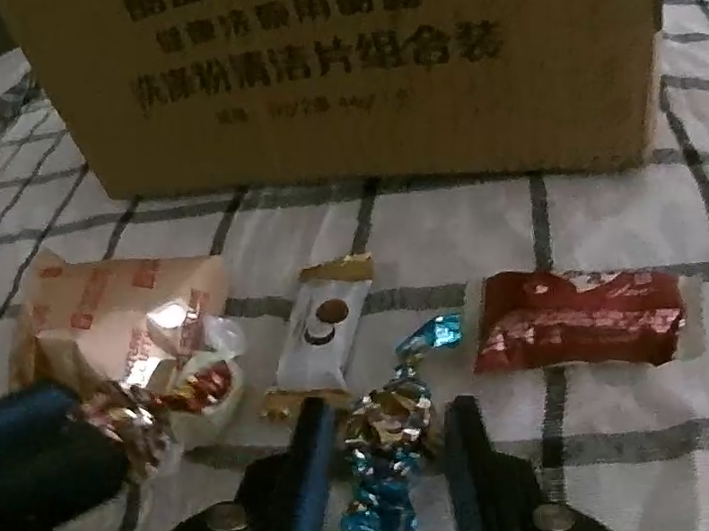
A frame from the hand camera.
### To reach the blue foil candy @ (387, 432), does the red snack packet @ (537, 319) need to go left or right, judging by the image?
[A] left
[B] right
A

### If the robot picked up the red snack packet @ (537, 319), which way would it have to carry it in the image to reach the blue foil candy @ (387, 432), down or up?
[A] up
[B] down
B

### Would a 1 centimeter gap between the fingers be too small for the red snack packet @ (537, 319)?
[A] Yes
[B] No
A

